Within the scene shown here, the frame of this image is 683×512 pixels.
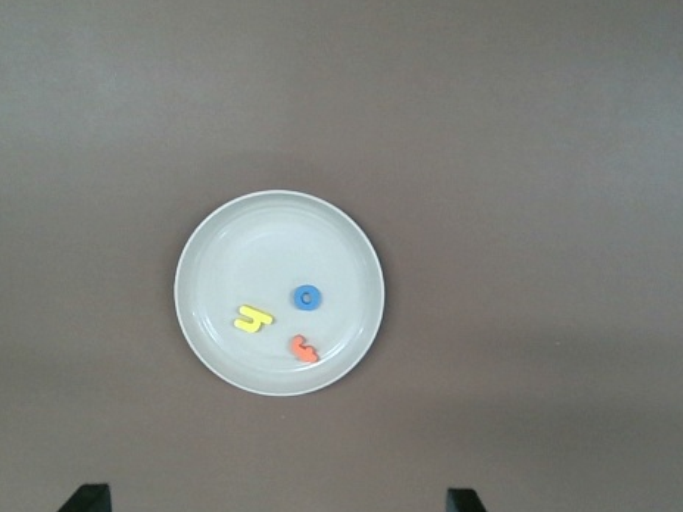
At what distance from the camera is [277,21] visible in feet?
1.742

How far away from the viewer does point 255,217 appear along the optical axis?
54.3 centimetres

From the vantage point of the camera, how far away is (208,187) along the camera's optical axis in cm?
54.9

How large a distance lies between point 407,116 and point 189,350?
31.3 centimetres

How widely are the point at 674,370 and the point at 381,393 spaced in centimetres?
29.3

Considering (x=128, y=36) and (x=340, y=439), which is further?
(x=340, y=439)

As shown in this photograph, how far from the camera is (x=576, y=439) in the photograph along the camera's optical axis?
57.8 centimetres

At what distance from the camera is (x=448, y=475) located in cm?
58.4

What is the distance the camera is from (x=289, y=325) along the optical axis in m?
0.560

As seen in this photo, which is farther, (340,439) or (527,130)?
(340,439)

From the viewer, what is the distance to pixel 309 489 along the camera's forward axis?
0.587 metres

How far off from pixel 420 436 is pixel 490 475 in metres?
0.087

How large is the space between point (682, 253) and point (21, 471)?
713 mm

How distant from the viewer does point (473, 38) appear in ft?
1.748

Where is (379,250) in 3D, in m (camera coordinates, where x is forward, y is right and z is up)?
(0.556, 0.036, 0.004)

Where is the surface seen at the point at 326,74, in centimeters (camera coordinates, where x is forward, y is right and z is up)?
(53.7, -1.5, 16.7)

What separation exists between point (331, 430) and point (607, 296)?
0.304 metres

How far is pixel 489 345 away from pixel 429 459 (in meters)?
0.136

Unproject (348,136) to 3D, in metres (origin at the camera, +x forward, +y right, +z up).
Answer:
(0.543, 0.006, 0.112)

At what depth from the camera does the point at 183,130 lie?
0.543 meters

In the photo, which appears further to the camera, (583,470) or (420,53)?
(583,470)
